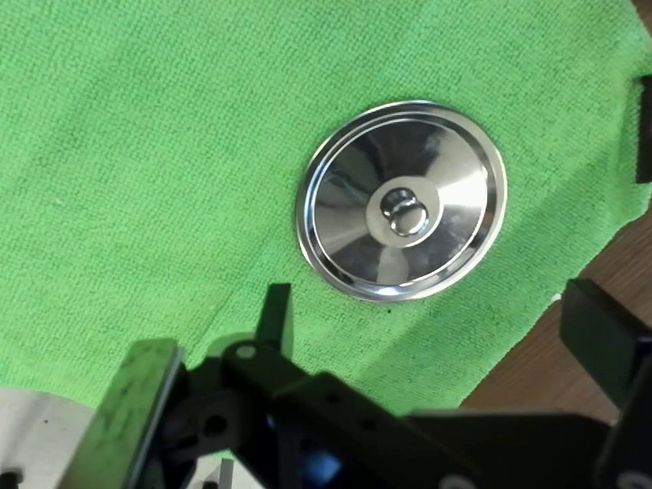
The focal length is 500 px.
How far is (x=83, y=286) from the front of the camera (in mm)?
224

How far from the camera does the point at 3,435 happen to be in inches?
47.51

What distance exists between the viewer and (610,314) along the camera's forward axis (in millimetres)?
132

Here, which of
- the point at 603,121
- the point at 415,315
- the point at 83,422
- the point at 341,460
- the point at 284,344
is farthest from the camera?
the point at 83,422

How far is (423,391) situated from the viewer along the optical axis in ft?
0.90

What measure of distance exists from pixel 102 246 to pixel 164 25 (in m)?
0.10

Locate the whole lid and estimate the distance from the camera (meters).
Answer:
(402, 203), 0.220 meters

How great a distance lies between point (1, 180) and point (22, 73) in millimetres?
44

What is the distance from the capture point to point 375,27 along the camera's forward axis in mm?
191

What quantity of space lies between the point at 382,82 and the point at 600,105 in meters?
0.10

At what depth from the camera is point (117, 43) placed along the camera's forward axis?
184 millimetres

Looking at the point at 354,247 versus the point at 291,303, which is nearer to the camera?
the point at 291,303

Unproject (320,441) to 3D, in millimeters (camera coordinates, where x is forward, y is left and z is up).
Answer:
(84, 1, -33)

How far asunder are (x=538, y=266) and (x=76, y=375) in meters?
0.23

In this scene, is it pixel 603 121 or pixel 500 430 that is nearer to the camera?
pixel 500 430

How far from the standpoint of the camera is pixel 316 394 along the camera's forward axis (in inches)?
3.60

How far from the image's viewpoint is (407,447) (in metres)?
0.08

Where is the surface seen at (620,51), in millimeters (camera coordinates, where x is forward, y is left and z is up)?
(201, -121, 79)
